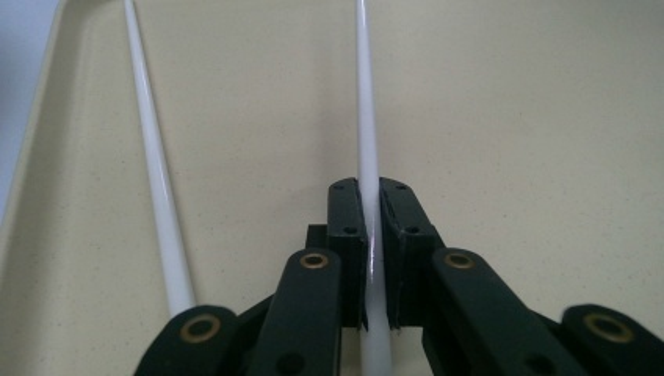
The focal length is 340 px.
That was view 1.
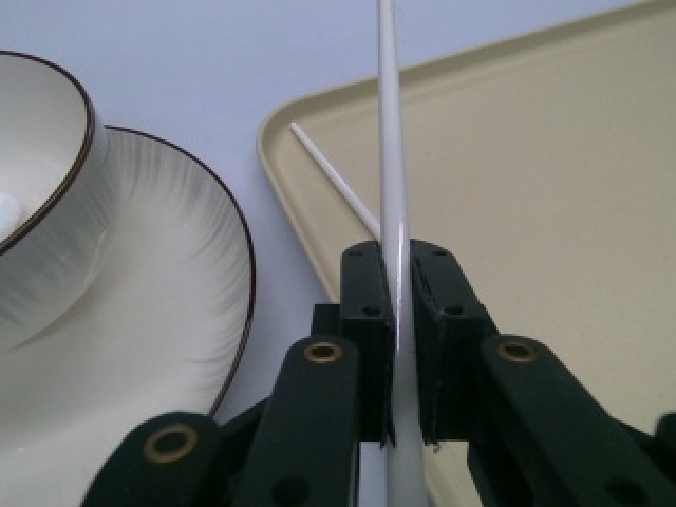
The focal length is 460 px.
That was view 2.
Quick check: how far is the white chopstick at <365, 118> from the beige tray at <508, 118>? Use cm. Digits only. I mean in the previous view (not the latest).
6.9
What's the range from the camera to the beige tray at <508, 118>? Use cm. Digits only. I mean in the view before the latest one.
15.2
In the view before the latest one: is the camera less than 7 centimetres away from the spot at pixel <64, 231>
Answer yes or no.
No
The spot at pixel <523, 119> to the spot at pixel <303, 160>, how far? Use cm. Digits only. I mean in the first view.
10.1
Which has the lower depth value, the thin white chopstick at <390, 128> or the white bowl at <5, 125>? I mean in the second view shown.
thin white chopstick
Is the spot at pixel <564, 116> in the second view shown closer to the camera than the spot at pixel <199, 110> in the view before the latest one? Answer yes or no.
No
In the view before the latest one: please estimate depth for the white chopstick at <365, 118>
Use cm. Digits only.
13.1
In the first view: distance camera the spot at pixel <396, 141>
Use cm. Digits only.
13.9
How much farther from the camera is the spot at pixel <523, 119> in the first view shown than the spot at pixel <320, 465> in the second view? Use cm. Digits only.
10.1
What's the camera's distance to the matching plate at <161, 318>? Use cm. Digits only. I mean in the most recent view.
17.7
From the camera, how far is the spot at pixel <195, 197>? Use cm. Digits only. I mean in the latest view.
19.3
